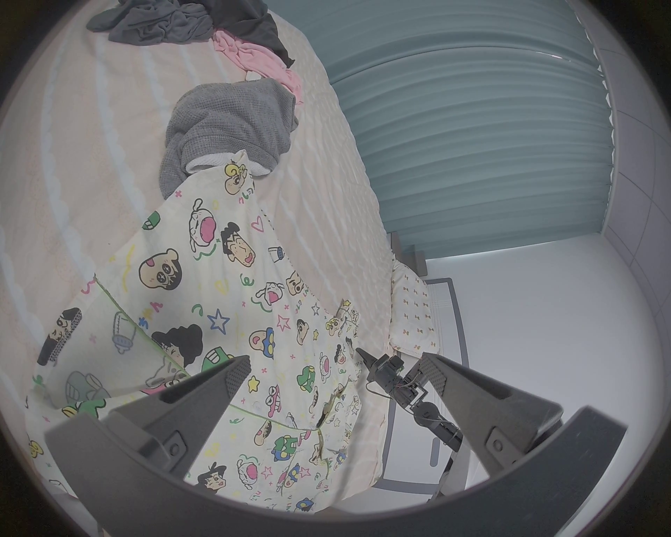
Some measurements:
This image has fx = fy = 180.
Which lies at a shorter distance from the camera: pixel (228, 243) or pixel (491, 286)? Pixel (228, 243).
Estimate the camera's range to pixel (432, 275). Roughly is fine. 151 cm.
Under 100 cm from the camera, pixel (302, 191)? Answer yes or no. Yes.
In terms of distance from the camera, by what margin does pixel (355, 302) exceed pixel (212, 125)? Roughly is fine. 43 cm.
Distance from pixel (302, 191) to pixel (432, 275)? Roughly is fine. 150 cm.
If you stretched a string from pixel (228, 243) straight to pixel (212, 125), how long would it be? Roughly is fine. 14 cm.
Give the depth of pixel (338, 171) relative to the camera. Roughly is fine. 61 cm.
